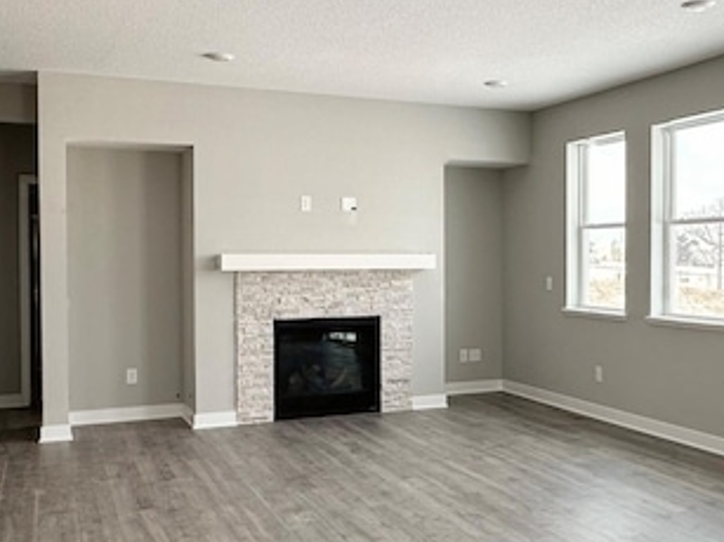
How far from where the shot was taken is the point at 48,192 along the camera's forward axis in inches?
265

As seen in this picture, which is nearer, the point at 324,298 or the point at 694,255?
the point at 694,255

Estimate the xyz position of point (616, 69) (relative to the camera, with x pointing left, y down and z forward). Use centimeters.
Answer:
(-180, -143, 605)

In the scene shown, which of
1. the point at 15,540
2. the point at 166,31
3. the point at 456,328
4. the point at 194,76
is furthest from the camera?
the point at 456,328

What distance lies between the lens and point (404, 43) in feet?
18.0

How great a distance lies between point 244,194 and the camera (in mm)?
7149

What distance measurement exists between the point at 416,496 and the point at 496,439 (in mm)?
1549

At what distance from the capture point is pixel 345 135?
742cm

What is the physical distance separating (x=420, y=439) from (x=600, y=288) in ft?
6.78

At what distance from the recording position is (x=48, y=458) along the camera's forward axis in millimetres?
6175

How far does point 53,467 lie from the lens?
5.89m

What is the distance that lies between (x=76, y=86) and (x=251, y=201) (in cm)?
147

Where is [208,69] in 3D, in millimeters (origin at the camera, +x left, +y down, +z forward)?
(1056, -1426, 6473)

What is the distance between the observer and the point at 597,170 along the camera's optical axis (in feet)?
23.8

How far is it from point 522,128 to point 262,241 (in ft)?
8.48

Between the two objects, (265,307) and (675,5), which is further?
(265,307)

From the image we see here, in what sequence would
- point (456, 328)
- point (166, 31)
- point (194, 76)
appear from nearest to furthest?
point (166, 31) → point (194, 76) → point (456, 328)

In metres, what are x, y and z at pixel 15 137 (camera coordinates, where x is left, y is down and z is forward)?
(2.98, -1.17, 8.27)

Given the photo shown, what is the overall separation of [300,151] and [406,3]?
2806 millimetres

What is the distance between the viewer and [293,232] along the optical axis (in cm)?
728

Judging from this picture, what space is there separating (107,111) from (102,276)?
139cm

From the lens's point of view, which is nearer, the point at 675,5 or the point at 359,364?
the point at 675,5

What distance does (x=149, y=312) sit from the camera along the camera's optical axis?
7.59 m
